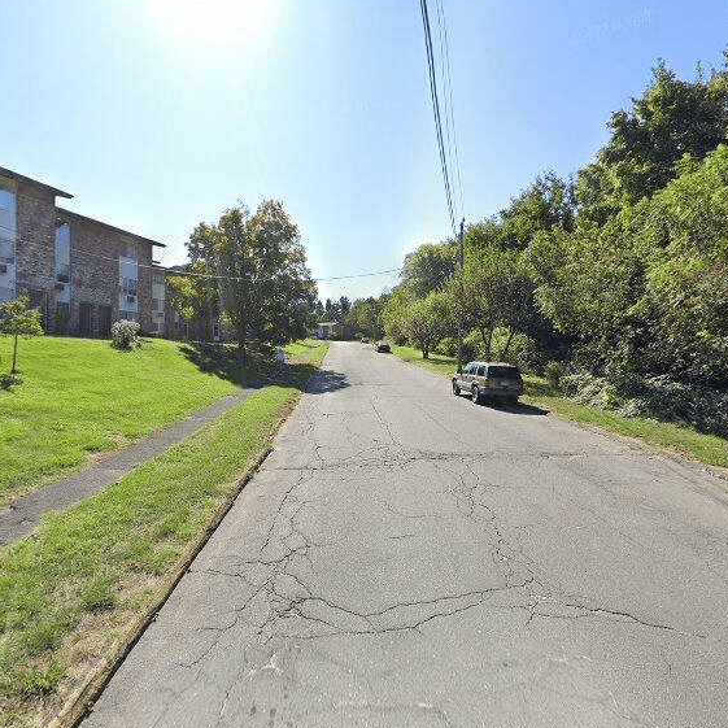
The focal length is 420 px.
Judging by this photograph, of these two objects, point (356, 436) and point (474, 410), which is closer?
point (356, 436)

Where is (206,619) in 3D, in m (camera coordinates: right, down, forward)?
(-1.27, 2.07, 3.47)

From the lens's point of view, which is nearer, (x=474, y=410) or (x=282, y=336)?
(x=474, y=410)

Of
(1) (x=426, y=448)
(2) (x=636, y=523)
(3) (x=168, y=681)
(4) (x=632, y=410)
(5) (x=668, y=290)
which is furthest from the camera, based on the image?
(4) (x=632, y=410)

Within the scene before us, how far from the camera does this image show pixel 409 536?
16.0 feet

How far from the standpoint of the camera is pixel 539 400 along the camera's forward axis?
16134 mm

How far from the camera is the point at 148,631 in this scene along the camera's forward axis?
10.9 ft

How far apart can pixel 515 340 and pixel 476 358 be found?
7001 mm

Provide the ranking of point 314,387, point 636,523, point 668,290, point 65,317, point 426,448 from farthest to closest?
1. point 65,317
2. point 314,387
3. point 668,290
4. point 426,448
5. point 636,523

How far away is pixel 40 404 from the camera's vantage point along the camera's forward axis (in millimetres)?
10386

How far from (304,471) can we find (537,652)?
4.97 meters

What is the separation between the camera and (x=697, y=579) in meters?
3.99

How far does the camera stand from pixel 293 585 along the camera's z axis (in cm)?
394

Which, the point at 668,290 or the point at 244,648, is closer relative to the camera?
the point at 244,648

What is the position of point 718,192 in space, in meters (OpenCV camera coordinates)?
(7.89, -3.82, 9.23)

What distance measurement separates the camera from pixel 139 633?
3.27 m

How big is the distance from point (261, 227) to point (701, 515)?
26.9 m

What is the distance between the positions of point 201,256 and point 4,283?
11730 mm

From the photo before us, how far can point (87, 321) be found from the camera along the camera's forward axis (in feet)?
103

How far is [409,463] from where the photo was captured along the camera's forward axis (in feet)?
25.6

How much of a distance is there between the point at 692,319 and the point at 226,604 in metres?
12.9

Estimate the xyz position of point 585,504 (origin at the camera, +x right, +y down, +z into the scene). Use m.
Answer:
(3.12, 1.96, 5.90)

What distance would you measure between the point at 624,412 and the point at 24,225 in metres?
34.0
